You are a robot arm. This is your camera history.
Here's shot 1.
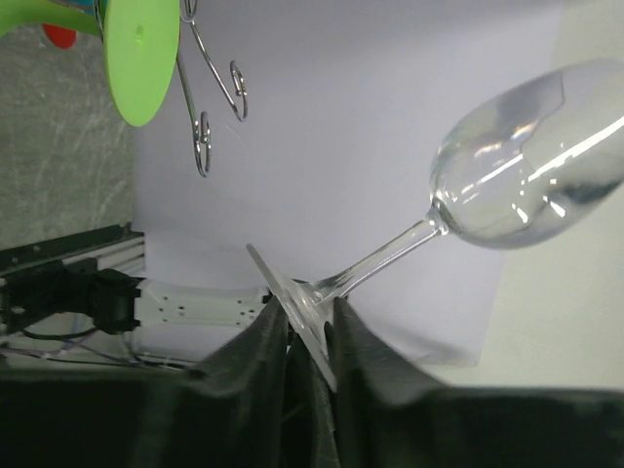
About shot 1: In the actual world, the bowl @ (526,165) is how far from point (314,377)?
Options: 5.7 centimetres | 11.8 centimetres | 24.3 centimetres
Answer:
11.8 centimetres
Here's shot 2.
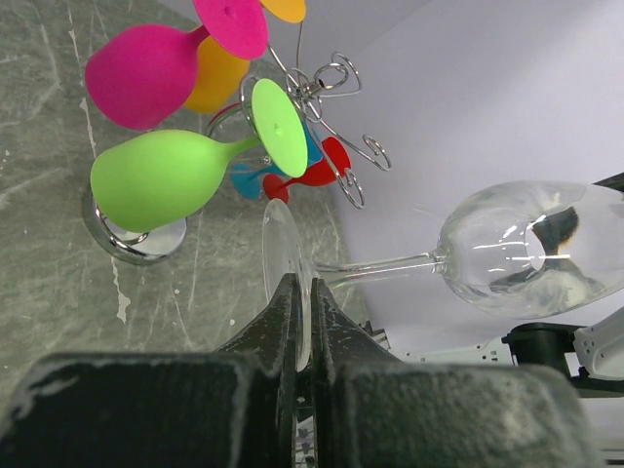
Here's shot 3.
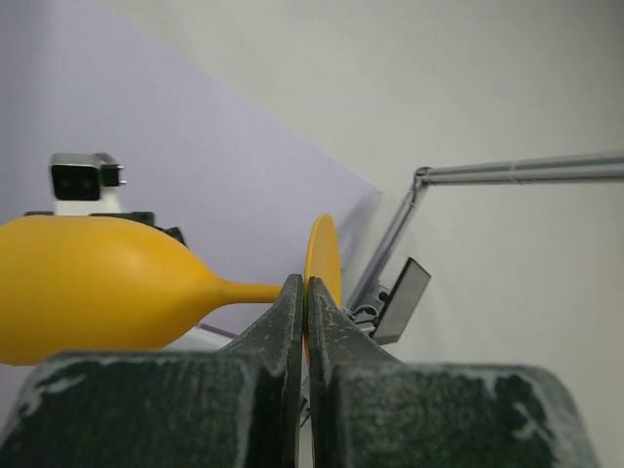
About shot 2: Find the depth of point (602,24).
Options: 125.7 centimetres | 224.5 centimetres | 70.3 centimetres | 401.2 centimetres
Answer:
70.3 centimetres
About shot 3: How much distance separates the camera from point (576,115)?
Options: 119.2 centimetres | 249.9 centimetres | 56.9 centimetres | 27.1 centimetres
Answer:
119.2 centimetres
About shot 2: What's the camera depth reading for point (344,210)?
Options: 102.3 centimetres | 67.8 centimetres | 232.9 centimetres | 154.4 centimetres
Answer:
102.3 centimetres
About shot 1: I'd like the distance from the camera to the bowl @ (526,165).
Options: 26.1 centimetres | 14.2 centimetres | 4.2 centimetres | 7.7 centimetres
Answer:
14.2 centimetres
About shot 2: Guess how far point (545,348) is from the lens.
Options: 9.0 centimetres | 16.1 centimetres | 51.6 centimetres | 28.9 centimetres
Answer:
51.6 centimetres
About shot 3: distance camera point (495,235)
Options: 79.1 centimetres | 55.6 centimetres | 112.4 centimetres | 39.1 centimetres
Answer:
112.4 centimetres
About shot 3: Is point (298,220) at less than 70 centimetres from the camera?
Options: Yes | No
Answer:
No
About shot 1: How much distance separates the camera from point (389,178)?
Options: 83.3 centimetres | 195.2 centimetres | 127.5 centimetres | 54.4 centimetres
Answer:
83.3 centimetres
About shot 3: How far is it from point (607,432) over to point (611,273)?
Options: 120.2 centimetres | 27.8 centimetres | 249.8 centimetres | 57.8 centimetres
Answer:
57.8 centimetres
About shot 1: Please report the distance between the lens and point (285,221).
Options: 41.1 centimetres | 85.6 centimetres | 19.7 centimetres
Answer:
85.6 centimetres
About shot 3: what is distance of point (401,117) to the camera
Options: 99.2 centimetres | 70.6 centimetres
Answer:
99.2 centimetres
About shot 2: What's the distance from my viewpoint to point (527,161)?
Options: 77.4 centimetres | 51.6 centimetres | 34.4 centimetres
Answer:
77.4 centimetres
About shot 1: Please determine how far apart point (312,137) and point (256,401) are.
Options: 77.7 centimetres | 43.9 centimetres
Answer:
77.7 centimetres
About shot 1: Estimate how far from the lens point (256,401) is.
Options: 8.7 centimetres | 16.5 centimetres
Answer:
8.7 centimetres
